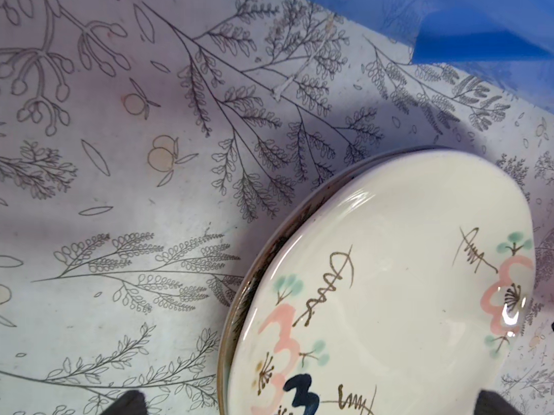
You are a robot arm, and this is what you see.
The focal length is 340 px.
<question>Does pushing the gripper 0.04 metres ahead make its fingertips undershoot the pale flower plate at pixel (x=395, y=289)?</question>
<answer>Yes</answer>
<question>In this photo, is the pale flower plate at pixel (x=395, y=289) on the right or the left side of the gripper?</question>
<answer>right</answer>
